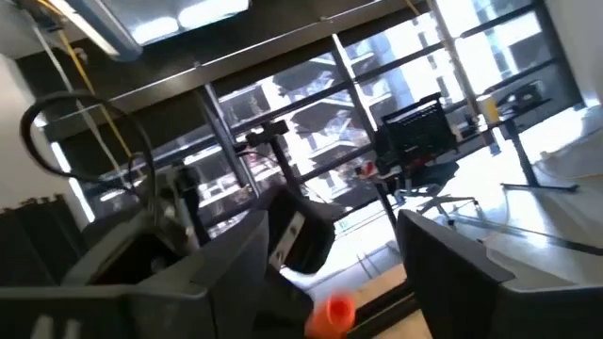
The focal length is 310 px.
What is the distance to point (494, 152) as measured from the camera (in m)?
3.702

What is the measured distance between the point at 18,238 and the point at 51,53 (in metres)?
1.690

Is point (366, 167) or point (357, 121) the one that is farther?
point (357, 121)

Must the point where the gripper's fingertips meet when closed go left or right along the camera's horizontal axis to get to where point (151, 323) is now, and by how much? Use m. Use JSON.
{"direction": "left", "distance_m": 0.031}

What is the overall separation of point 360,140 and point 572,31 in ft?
10.978

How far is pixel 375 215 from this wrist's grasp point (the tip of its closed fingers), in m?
3.668

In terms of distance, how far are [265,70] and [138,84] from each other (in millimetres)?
1313

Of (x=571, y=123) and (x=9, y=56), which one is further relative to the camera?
(x=571, y=123)

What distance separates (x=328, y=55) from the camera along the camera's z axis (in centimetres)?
355.8

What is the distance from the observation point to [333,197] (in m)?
3.625

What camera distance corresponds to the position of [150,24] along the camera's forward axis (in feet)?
8.570

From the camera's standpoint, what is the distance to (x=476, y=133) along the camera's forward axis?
2443mm

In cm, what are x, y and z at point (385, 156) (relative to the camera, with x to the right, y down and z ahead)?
(62.3, -10.9, 241.2)

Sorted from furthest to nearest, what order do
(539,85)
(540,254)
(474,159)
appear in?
1. (474,159)
2. (539,85)
3. (540,254)

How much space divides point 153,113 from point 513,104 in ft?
11.167

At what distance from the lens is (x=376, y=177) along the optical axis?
2.436 meters

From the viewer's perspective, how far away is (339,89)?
360.1 centimetres

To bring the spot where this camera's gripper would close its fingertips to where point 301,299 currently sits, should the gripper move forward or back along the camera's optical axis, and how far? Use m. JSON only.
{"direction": "forward", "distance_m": 0.054}

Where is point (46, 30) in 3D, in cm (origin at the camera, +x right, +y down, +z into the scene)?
(-226.7, -121.9, 262.8)

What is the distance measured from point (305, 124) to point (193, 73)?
4.333 feet

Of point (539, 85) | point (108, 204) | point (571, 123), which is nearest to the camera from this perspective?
point (539, 85)

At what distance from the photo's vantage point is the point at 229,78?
3.381m

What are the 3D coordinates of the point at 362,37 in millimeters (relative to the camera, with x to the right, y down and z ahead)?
(660, -1592, 3627)

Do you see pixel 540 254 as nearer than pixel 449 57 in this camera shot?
Yes

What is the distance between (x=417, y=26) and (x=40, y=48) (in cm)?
402.2

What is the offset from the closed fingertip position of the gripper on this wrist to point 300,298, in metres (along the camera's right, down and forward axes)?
(-0.014, 0.050, 0.054)

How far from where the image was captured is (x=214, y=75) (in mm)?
3220
